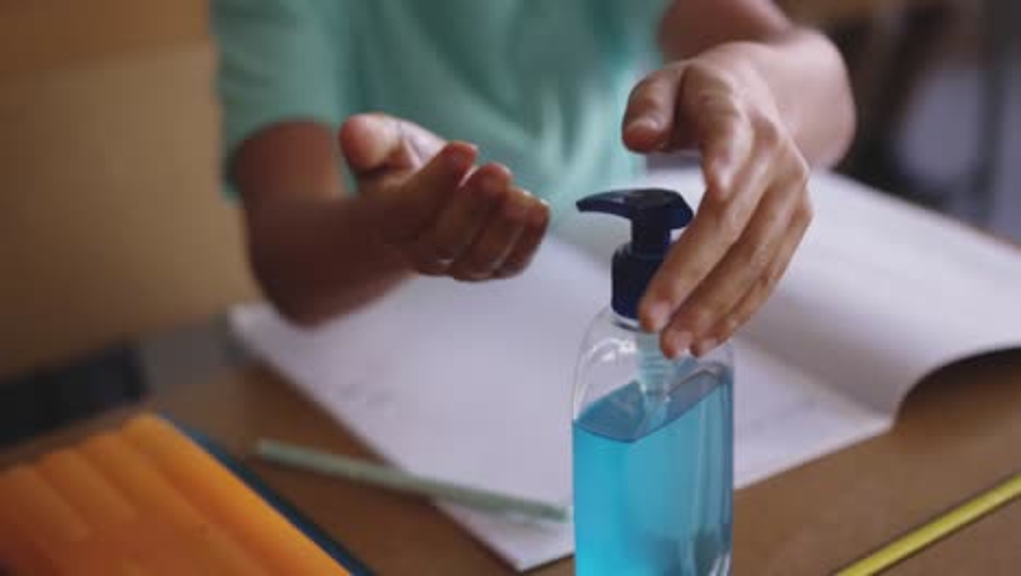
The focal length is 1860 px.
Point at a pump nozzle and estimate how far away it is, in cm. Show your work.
Location: (642, 236)
Edges: (627, 315), (649, 188)
Apparent size = sqrt((649 - 627)^2 + (315 - 188)^2) = 129 px
Real size: about 4.6 cm
Distance from the camera = focal length * real size / apparent size = 1860 * 4.6 / 129 = 66.3 cm
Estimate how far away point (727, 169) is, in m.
0.639
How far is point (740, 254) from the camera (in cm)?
66.1
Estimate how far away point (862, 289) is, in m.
0.940
